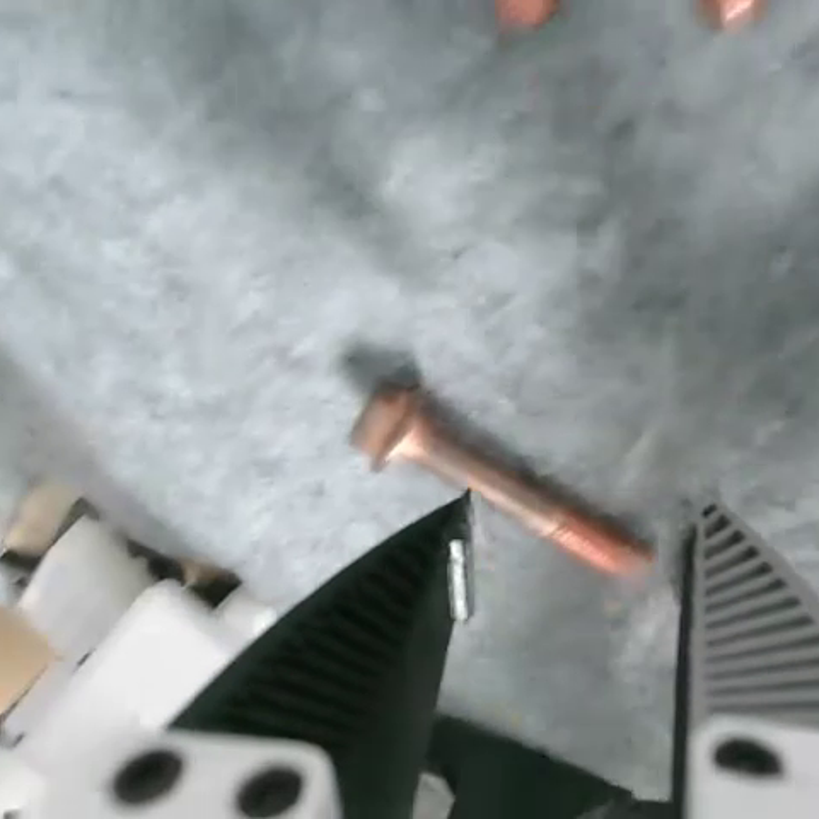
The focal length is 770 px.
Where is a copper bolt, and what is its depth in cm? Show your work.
Position in the image: (495, 487)
Edges: (366, 408), (604, 570)
Size in the image = √((604 - 366)² + (570 - 408)²) = 288 px
Real size ≈ 6.2 cm
Depth = focal length × real size / size in the image = 770 × 6.2 / 288 = 16.6 cm
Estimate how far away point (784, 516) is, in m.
0.148
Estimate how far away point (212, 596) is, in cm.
21.3
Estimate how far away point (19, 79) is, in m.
0.138
